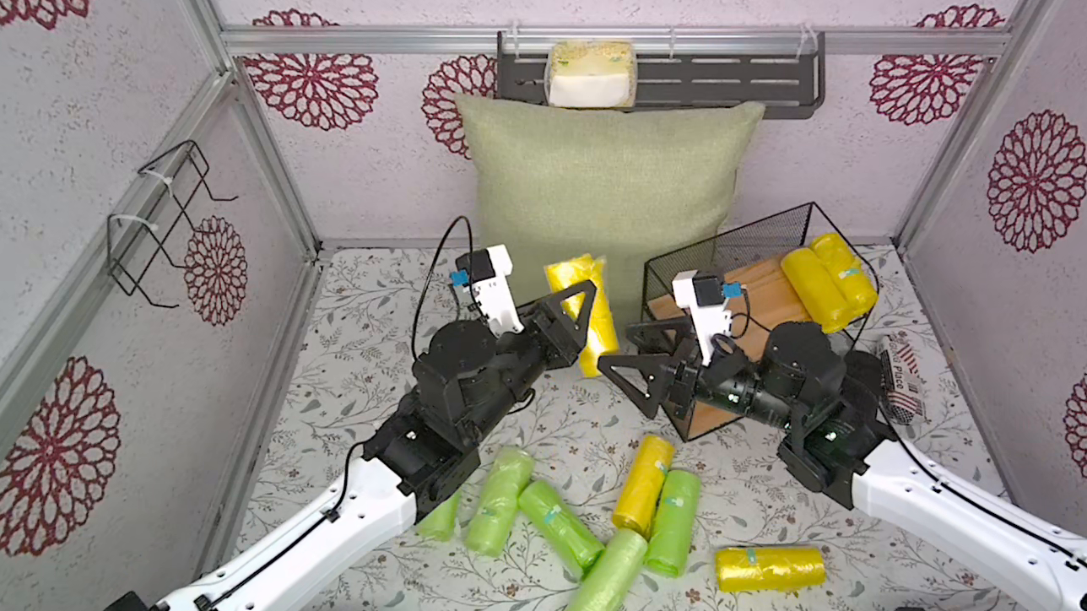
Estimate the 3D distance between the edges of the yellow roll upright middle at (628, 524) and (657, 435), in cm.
13.4
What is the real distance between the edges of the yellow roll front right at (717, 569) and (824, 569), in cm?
13.7
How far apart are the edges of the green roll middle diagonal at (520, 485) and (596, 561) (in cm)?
14.3
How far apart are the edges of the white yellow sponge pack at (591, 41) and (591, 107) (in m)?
0.097
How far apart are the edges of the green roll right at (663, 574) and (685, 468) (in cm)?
14.5
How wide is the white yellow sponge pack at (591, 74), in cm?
13.0
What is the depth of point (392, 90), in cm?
102.8
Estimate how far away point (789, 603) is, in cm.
82.1
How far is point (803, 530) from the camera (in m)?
0.883
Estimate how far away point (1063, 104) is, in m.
0.885
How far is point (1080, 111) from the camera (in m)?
0.862
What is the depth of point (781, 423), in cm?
61.6
